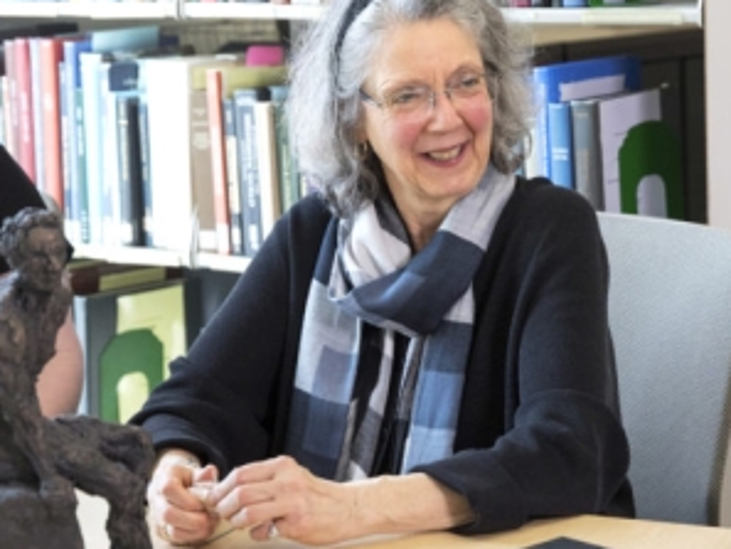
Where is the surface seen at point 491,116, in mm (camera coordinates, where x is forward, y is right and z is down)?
(2135, 149, -187)

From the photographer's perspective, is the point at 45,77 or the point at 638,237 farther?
the point at 45,77

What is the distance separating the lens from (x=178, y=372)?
6.98 ft

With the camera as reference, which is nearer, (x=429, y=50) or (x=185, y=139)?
(x=429, y=50)

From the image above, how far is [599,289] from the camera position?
2.02 metres

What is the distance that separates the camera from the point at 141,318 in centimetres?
345

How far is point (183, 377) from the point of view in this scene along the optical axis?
83.2 inches

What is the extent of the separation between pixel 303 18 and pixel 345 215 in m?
0.89

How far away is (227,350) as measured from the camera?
2.14m

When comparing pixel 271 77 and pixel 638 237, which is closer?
pixel 638 237

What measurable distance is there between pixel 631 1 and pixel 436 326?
2.74 feet

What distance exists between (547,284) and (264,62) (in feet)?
4.25

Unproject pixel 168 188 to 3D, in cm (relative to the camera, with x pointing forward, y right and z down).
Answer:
(327, -35, -16)

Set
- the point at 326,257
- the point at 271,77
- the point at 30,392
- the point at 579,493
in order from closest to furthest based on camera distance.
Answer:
the point at 30,392 < the point at 579,493 < the point at 326,257 < the point at 271,77

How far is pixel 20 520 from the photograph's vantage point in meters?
1.46

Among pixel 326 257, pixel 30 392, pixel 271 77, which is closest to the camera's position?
pixel 30 392

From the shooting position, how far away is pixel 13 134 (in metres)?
3.53

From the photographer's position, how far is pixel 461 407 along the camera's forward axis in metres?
2.06

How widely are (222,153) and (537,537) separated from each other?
1583 millimetres

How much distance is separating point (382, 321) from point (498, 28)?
1.25 feet

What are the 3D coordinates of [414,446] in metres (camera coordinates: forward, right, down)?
(2.08, 0.06, 0.20)

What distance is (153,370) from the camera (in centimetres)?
350

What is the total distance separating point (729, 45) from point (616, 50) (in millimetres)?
432
